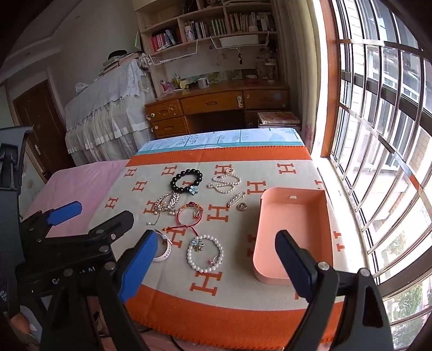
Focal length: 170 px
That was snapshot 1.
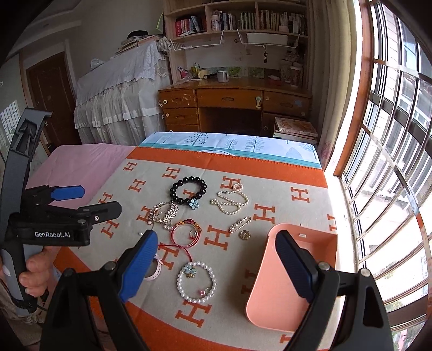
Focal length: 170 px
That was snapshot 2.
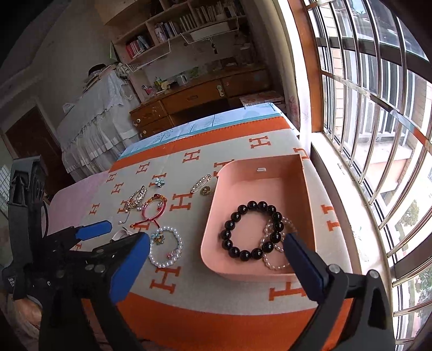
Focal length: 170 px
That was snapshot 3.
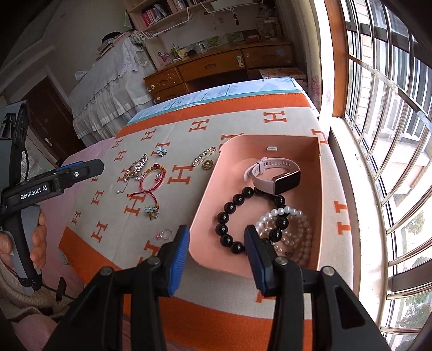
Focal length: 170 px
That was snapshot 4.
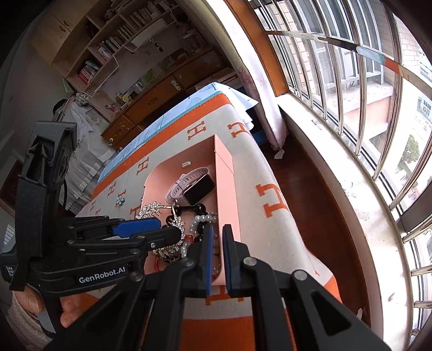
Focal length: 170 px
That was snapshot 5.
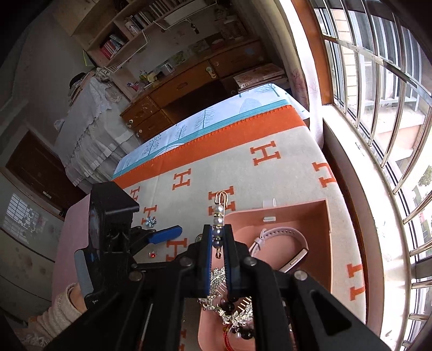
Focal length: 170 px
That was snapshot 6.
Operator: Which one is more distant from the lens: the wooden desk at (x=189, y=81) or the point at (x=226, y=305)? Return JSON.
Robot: {"answer": "wooden desk at (x=189, y=81)"}
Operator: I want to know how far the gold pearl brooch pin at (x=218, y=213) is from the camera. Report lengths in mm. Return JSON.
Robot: {"answer_mm": 132}
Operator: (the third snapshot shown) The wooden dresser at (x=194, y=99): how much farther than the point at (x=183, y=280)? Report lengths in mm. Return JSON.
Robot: {"answer_mm": 910}
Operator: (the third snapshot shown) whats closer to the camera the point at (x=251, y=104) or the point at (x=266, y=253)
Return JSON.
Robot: {"answer": "point at (x=266, y=253)"}
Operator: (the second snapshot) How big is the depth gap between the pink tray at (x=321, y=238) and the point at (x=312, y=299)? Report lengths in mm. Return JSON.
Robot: {"answer_mm": 196}
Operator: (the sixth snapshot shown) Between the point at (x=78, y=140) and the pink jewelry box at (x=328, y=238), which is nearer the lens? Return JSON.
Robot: {"answer": "pink jewelry box at (x=328, y=238)"}
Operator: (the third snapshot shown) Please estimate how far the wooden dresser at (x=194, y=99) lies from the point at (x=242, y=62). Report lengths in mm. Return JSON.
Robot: {"answer_mm": 584}
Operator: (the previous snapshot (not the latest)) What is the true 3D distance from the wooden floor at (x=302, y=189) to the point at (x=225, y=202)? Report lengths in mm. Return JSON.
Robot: {"answer_mm": 755}
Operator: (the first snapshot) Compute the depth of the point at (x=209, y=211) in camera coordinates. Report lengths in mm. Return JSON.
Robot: {"answer_mm": 359}
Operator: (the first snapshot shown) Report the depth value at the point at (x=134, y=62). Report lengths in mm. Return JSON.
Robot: {"answer_mm": 1074}
